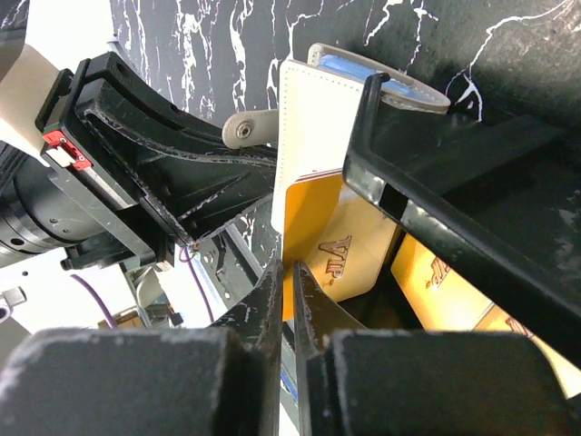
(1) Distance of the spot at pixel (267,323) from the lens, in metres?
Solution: I'd say 0.08 metres.
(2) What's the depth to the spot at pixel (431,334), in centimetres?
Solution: Depth: 3 centimetres.
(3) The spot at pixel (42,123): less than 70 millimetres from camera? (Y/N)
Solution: N
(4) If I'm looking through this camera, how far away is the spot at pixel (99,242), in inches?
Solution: Roughly 15 inches.
